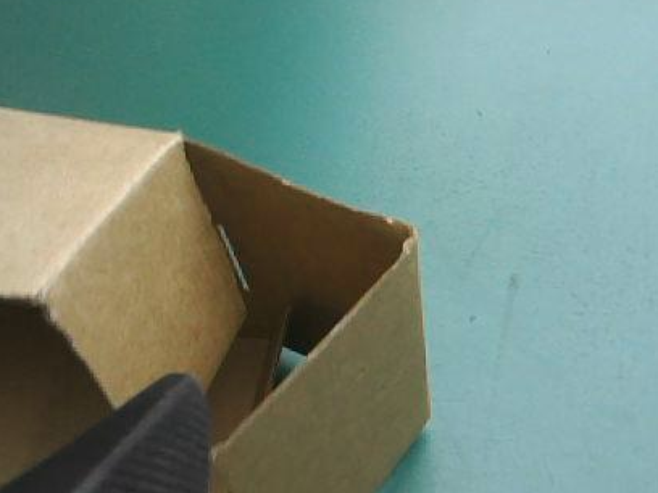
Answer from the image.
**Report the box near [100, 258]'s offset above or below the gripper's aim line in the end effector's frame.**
Shift 4.7 cm down.

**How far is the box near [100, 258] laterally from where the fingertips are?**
It comes to 12.9 cm left.

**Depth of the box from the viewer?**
30.7 cm.

